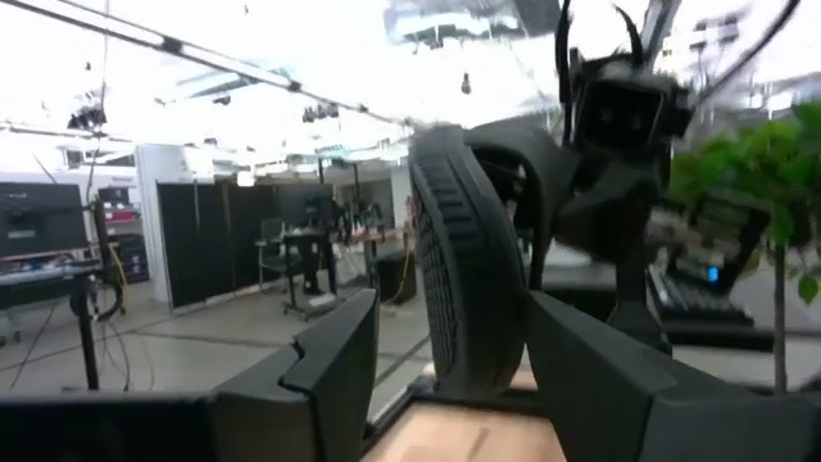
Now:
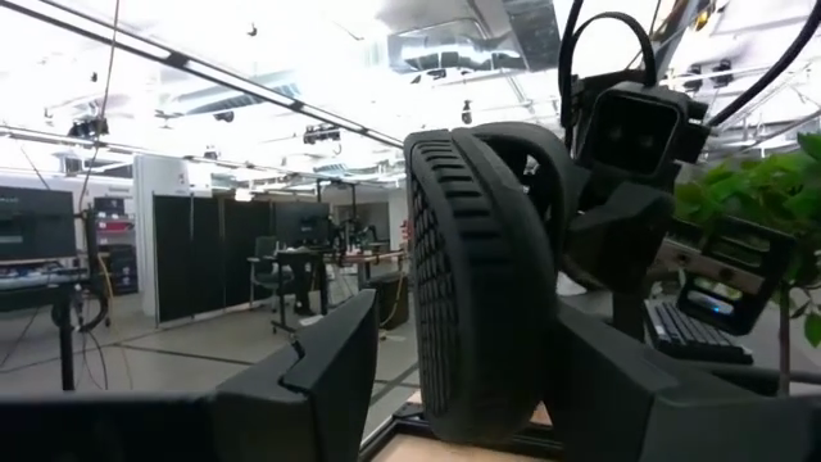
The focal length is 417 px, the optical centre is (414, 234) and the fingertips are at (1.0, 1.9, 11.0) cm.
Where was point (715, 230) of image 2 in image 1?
[698, 205]
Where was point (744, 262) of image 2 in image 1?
[724, 233]
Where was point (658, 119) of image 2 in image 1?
[645, 102]
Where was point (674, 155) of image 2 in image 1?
[660, 134]
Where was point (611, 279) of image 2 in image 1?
[605, 253]
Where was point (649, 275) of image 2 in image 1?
[648, 244]
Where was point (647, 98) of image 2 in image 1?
[632, 85]
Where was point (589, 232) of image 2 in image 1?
[576, 216]
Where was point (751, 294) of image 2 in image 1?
[730, 262]
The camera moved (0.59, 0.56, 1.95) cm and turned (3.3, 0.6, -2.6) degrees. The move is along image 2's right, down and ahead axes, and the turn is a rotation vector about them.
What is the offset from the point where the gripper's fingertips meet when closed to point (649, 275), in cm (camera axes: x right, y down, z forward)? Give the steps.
In image 1: (648, 244)
Lens distortion: small
Without the rotation = (648, 244) rotated by (-3.3, -0.6, 2.6) degrees = (642, 278)
Shift in x = 642 - 649 = -7 px, too small to triangulate
Estimated depth ≈ 21.2 cm
Right of the camera ≈ 12.1 cm
Down from the camera ≈ 2.1 cm
From the fingertips = (right, down, depth) - fingertips = (12.1, 2.1, 21.2) - (1.0, 1.9, 11.0) = (11.1, 0.2, 10.2) cm
Would closing now pinch that exact spot? no
